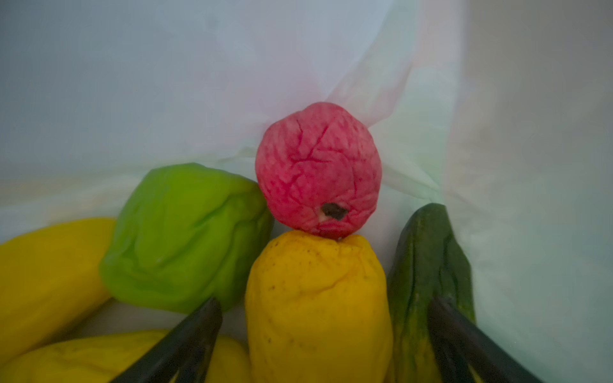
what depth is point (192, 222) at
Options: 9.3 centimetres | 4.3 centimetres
9.3 centimetres
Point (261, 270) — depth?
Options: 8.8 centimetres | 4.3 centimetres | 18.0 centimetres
8.8 centimetres
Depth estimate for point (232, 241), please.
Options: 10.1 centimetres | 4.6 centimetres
10.1 centimetres
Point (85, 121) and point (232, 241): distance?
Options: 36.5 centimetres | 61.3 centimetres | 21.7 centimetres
21.7 centimetres
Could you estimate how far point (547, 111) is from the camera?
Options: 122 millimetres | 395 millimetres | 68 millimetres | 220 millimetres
220 millimetres
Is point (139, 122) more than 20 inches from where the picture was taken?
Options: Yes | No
No
